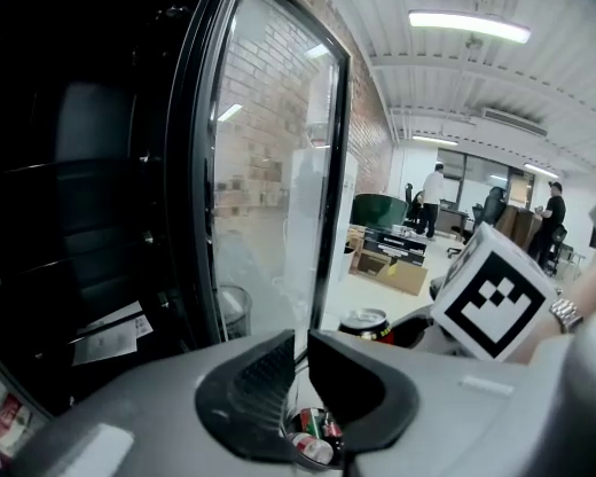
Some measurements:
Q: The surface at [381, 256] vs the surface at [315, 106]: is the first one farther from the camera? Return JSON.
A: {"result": true}
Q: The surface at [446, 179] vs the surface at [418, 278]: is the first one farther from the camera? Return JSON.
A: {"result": true}
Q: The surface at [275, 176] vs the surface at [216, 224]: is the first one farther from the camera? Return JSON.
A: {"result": true}
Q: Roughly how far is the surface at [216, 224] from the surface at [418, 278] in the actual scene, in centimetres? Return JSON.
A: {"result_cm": 134.7}
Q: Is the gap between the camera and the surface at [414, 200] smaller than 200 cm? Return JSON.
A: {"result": false}
